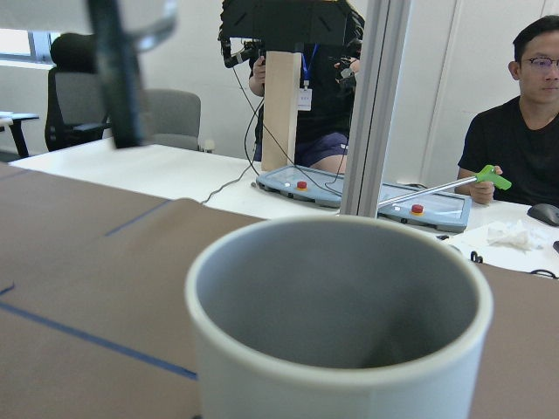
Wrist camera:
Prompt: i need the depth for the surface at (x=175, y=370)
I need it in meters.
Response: That's 0.422 m.

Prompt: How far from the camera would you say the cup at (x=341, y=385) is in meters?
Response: Roughly 0.111 m.

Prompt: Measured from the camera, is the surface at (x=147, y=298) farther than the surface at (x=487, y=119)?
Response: No

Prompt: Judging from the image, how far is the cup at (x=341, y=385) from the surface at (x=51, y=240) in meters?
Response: It's about 0.681 m.

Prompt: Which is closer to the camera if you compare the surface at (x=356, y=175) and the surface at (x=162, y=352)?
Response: The surface at (x=162, y=352) is nearer.

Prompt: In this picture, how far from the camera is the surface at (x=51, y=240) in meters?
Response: That's 0.666 m.

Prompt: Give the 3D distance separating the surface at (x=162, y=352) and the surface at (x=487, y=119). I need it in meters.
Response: Just about 1.462 m.

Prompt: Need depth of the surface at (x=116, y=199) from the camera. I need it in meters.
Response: 0.842 m.

